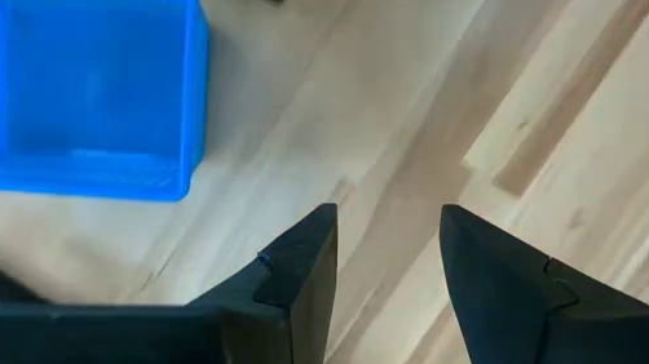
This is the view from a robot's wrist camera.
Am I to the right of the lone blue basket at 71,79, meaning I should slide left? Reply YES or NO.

YES

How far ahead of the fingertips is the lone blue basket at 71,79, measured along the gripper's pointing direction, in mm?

160 mm from the fingertips.

